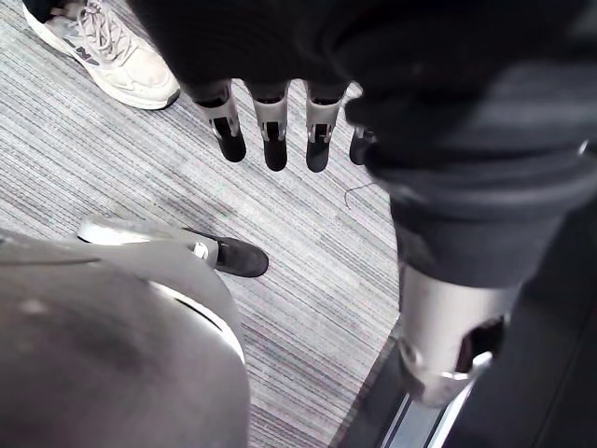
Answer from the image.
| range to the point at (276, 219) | 23 in. |
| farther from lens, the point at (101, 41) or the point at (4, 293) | The point at (101, 41). |
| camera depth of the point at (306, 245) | 24 in. |
